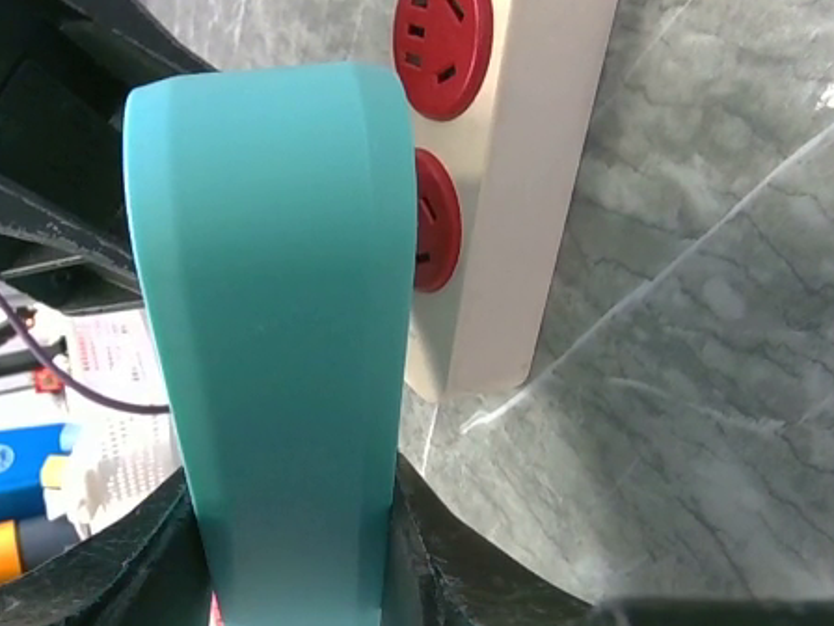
Suppose the teal socket block at (270, 192) stays put and the beige power strip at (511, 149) gets nudged away from it. Seen from the camera, does the beige power strip slide right or left?
a. left
b. right
=> b. right
If a robot used the beige power strip's position as its estimate of where the teal socket block at (270, 192) is, which way would that estimate be off in the image, right or left?
a. left
b. right
=> b. right
If the lens is focused on the beige power strip, should I tell the photographer to turn the focus farther or nearer to sharpen the teal socket block at (270, 192)?
a. nearer
b. farther
=> a. nearer
